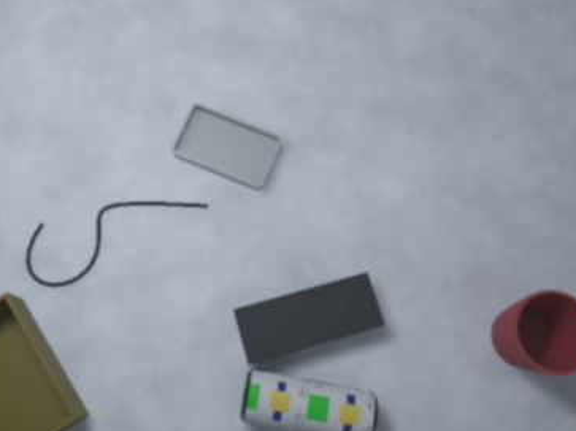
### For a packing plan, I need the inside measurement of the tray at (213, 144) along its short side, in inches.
2.4 in

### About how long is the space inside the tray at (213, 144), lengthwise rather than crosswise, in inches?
4.3 in

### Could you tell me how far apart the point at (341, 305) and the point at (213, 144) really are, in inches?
9.4 in

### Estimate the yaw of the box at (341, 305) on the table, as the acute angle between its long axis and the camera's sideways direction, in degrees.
17°

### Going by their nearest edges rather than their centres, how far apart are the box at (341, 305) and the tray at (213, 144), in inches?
5.0 in

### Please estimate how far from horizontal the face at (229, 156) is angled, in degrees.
0°

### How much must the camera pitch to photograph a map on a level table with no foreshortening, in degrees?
15°

